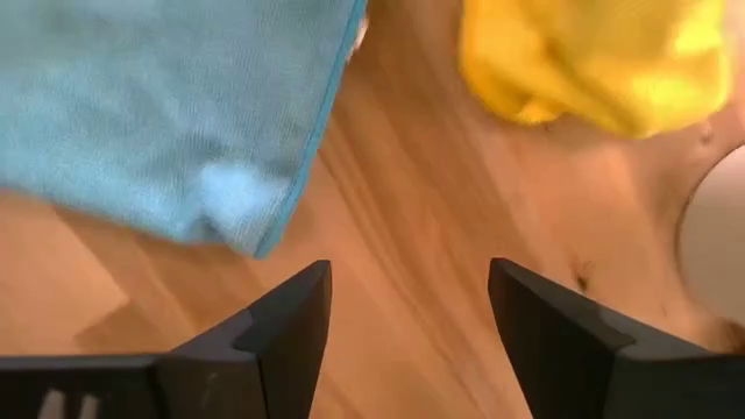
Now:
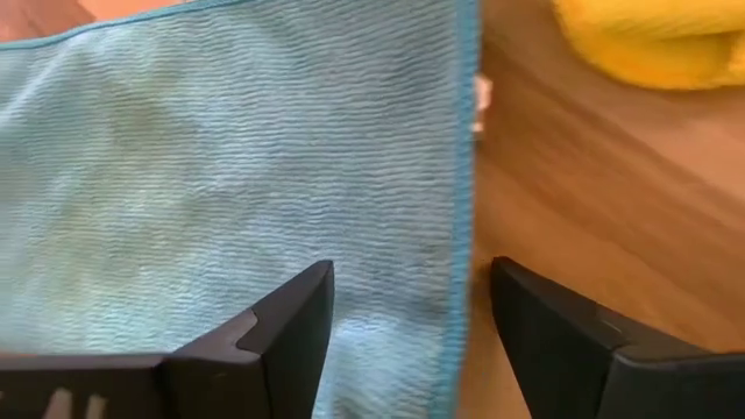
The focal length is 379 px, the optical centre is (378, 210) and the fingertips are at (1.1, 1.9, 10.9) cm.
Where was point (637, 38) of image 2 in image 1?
[488, 71]
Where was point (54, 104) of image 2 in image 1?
out of view
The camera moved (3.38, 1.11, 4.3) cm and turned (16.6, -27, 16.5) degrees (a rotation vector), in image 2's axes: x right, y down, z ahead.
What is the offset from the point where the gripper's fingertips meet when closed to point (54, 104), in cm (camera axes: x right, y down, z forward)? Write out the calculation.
Match in image 1: out of view, so can't triangulate
Depth ≈ 16.5 cm
Right of the camera ≈ -14.3 cm
Down from the camera ≈ -4.7 cm
From the fingertips = (right, down, depth) - fingertips = (-14.3, -4.7, 16.5) - (1.1, 1.9, 10.9) = (-15.4, -6.6, 5.6) cm
Would the fingertips close on that exact spot? no
